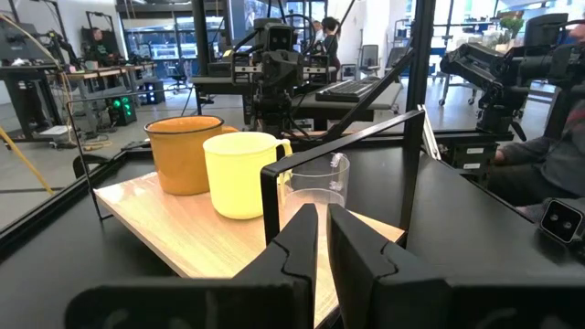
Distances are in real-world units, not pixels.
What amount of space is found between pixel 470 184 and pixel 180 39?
5398mm

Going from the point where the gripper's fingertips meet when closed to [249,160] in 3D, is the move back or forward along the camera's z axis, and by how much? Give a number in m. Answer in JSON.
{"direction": "forward", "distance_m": 0.219}

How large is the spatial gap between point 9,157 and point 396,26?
541.1cm

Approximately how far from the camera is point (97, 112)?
180.28 inches

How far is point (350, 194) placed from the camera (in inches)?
20.57

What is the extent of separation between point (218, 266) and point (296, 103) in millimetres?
825

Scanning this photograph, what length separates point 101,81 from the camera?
4.581 metres

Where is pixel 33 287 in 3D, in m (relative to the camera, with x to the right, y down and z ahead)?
(-0.300, 0.138, 0.336)

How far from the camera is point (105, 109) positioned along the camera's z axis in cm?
469.1

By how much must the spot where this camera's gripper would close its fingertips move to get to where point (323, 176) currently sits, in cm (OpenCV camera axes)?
(1.8, -1.0, 18.1)

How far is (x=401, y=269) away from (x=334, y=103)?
1006 millimetres

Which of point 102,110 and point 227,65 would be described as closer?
point 227,65

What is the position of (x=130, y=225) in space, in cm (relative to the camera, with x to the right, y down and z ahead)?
(-20.6, 7.2, 36.8)

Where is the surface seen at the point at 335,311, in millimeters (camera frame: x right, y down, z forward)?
(34, 119, 244)

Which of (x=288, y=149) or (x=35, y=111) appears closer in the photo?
(x=288, y=149)

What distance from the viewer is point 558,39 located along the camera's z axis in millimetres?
662

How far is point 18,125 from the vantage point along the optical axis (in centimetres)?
401.6

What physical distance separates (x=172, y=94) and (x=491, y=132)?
5.418 metres

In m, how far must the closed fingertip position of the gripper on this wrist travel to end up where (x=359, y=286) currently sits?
0.042

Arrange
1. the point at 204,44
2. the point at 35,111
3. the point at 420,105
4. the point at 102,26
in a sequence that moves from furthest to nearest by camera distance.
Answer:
the point at 102,26 → the point at 35,111 → the point at 204,44 → the point at 420,105

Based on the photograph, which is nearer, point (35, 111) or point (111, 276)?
point (111, 276)

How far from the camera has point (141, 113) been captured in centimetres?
510.8

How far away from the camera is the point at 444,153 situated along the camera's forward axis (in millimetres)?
818

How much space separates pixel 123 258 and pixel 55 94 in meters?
4.903

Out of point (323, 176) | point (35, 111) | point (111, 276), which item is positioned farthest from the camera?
point (35, 111)

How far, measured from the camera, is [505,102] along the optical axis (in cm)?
77.8

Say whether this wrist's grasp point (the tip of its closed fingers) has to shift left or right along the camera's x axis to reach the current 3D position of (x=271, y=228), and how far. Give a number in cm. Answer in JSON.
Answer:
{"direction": "left", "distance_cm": 2.3}
